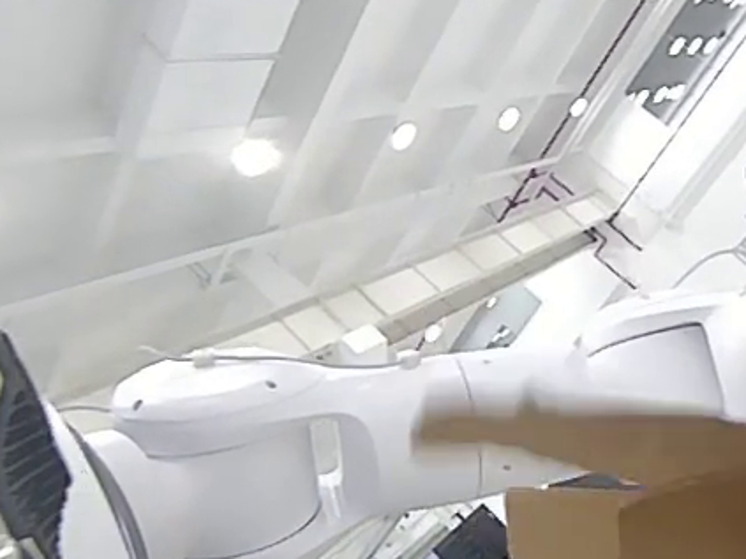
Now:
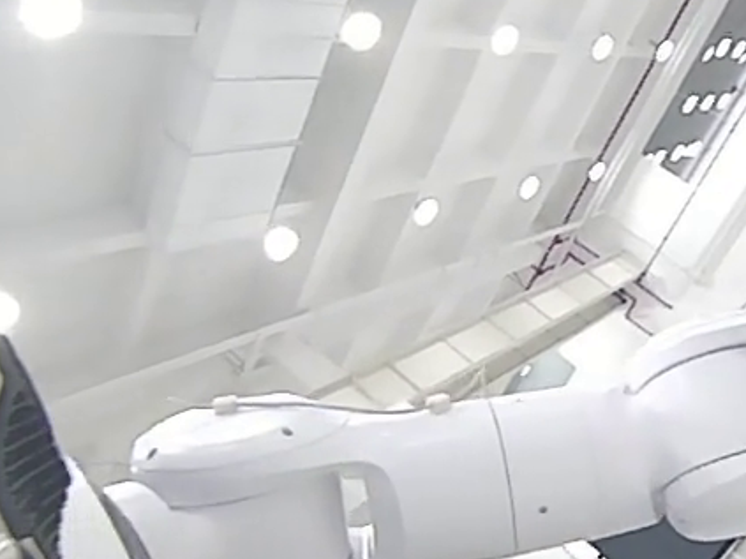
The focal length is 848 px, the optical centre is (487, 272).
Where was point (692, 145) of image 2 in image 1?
[675, 88]
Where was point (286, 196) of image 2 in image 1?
[262, 110]
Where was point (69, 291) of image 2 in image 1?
[34, 190]
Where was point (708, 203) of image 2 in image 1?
[686, 148]
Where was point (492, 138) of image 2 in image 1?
[476, 65]
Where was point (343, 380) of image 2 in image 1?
[309, 299]
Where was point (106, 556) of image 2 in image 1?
[93, 510]
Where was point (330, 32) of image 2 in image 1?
out of view
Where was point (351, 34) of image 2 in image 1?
out of view
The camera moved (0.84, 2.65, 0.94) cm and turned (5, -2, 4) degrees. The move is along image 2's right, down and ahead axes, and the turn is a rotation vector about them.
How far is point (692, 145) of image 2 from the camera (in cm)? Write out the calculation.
In image 1: (675, 88)
Lens distortion: small
With the camera's turn undone = (675, 88) rotated by (-5, 2, -4) degrees = (692, 150)
Parallax in y = 150 - 145 = 5 px, too small to triangulate
Depth ≈ 594.3 cm
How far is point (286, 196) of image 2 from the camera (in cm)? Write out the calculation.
In image 1: (262, 110)
Lens distortion: small
With the camera's turn undone = (262, 110) rotated by (-5, 2, -4) degrees = (288, 201)
Parallax in y = 201 - 196 = 5 px, too small to triangulate
Depth ≈ 498.0 cm
